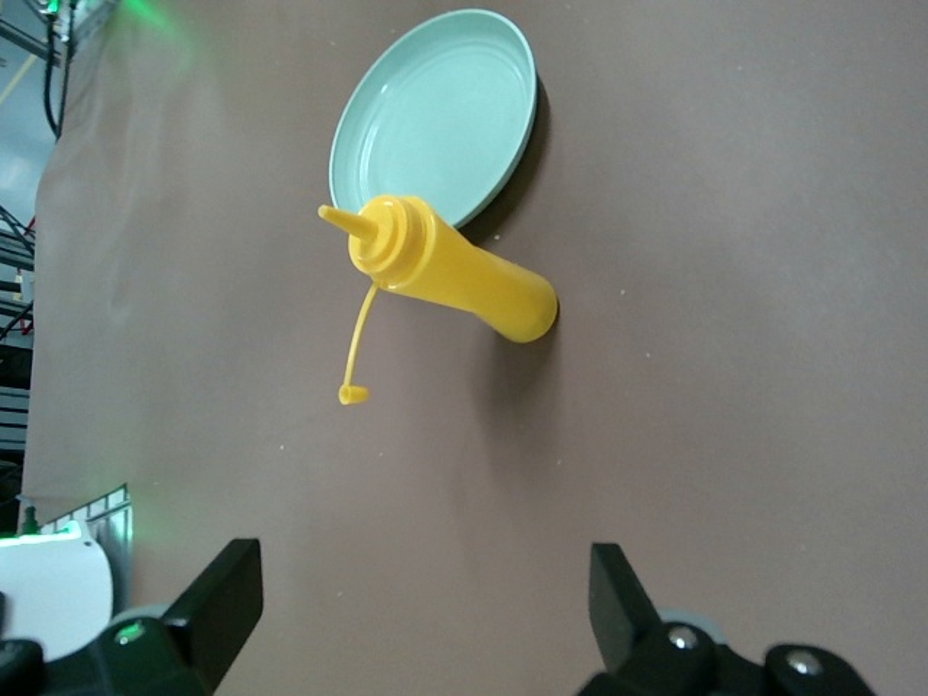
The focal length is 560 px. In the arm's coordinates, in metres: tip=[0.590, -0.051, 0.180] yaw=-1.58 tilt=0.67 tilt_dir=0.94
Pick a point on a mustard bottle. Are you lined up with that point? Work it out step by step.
Mustard bottle: pixel (448, 274)
Spot straight below the gripper: (624, 525)
Gap right in the image ≈ -0.042 m
Gap up in the image ≈ 0.122 m
Image right, in the arm's axes = (cos(yaw), sin(yaw)) = (cos(-1.58), sin(-1.58)) = (-0.009, -1.000)
Image up, in the arm's axes = (-sin(yaw), cos(yaw)) = (1.000, -0.009)
Move = gap right · image right + gap up · image up = -0.042 · (-0.009, -1.000) + 0.122 · (1.000, -0.009) = (0.122, 0.041) m
Target = tip + move = (0.590, -0.051) + (0.122, 0.041) = (0.712, -0.010) m
Distance to move = √(0.122² + 0.041²) = 0.129 m
Lined up (within 0.02 m)? 0.129 ≥ 0.02, so no
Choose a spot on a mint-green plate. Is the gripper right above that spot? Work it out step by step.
Mint-green plate: pixel (434, 118)
Spot straight below the gripper: (624, 525)
Gap right in the image ≈ -0.130 m
Gap up in the image ≈ 0.317 m
Image right, in the arm's axes = (cos(yaw), sin(yaw)) = (cos(-1.58), sin(-1.58)) = (-0.009, -1.000)
Image up, in the arm's axes = (-sin(yaw), cos(yaw)) = (1.000, -0.009)
Move = gap right · image right + gap up · image up = -0.130 · (-0.009, -1.000) + 0.317 · (1.000, -0.009) = (0.318, 0.127) m
Target = tip + move = (0.590, -0.051) + (0.318, 0.127) = (0.908, 0.076) m
Distance to move = √(0.318² + 0.127²) = 0.342 m
Lined up (within 0.02 m)? 0.342 ≥ 0.02, so no
